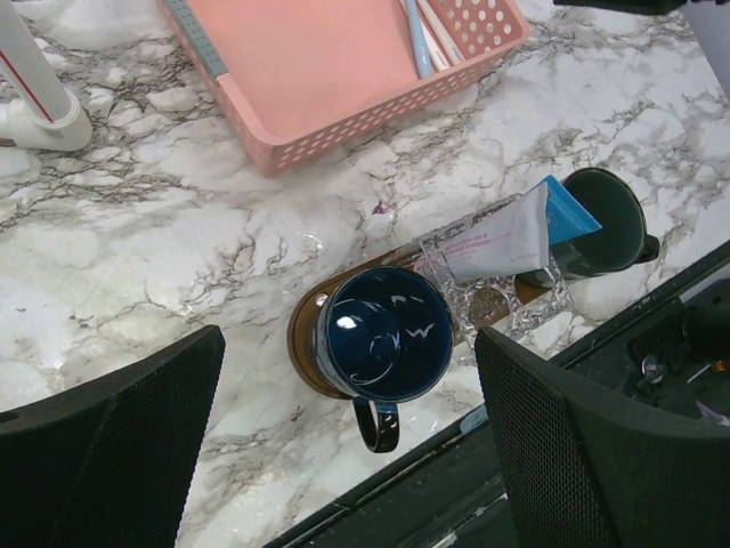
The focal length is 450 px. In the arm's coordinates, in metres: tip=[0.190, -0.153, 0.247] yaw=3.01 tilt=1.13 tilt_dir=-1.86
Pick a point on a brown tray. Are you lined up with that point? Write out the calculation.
Brown tray: at (305, 313)
Spot straight below the gripper: (270, 366)
Offset right in the picture ≈ 0.023 m
Offset up in the picture ≈ 0.041 m
Picture right, in the arm's axes = (cos(yaw), sin(yaw)) = (cos(3.01), sin(3.01)) = (-0.991, 0.131)
Picture up, in the arm's axes = (-sin(yaw), cos(yaw)) = (-0.131, -0.991)
Move = offset right × picture right + offset up × picture up = 0.023 × (-0.991, 0.131) + 0.041 × (-0.131, -0.991) = (-0.028, -0.038) m
Goal = tip + move = (0.190, -0.153) + (-0.028, -0.038) = (0.162, -0.191) m
Distance to move = √((-0.028)² + (-0.038)²) = 0.047 m
Lined up (within 0.02 m)? 0.047 ≥ 0.02, so no
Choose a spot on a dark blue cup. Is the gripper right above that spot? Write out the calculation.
Dark blue cup: at (383, 331)
Spot straight below the gripper: (270, 366)
Offset right in the picture ≈ 0.085 m
Offset up in the picture ≈ 0.027 m
Picture right, in the arm's axes = (cos(yaw), sin(yaw)) = (cos(3.01), sin(3.01)) = (-0.991, 0.131)
Picture up, in the arm's axes = (-sin(yaw), cos(yaw)) = (-0.131, -0.991)
Move = offset right × picture right + offset up × picture up = 0.085 × (-0.991, 0.131) + 0.027 × (-0.131, -0.991) = (-0.088, -0.016) m
Goal = tip + move = (0.190, -0.153) + (-0.088, -0.016) = (0.102, -0.169) m
Distance to move = √((-0.088)² + (-0.016)²) = 0.089 m
Lined up (within 0.02 m)? 0.089 ≥ 0.02, so no
